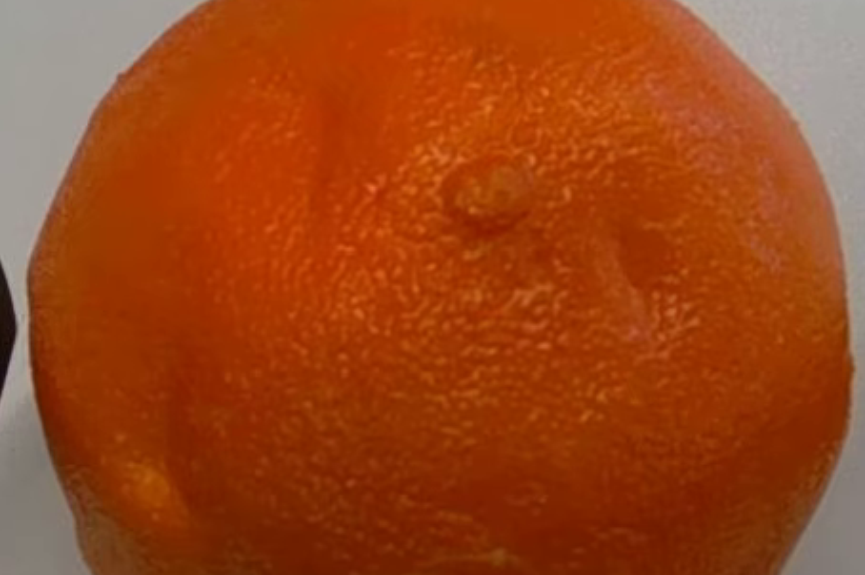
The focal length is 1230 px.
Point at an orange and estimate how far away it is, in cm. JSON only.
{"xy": [435, 278], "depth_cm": 8.5}
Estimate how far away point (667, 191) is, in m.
0.090
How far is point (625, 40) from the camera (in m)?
0.095
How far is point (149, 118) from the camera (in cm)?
9.7
